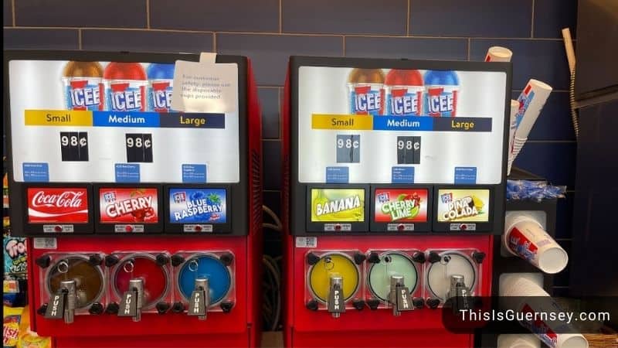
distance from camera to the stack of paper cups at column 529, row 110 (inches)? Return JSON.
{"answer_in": 39.4}
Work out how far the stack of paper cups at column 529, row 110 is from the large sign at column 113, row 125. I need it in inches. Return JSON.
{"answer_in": 35.5}
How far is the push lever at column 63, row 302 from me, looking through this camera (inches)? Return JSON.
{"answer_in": 31.3}
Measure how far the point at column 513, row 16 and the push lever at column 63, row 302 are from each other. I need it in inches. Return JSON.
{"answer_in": 56.1}
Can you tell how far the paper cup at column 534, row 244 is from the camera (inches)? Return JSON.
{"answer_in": 35.2}
